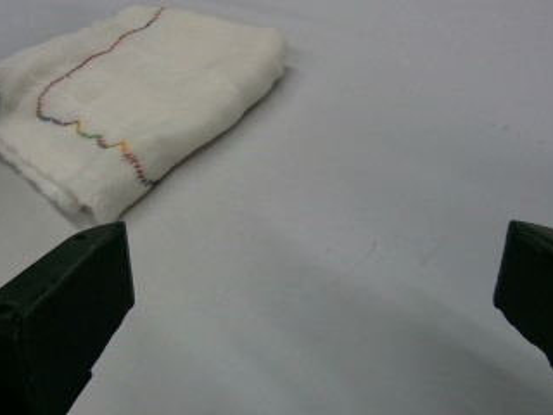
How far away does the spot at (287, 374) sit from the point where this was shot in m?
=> approx. 0.122 m
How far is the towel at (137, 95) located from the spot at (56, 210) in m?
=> approx. 0.074 m
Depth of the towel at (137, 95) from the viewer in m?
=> approx. 0.207 m
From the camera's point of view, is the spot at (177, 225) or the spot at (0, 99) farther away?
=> the spot at (0, 99)
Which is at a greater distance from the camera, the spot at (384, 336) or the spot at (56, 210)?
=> the spot at (56, 210)
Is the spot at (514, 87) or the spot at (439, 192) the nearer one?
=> the spot at (439, 192)
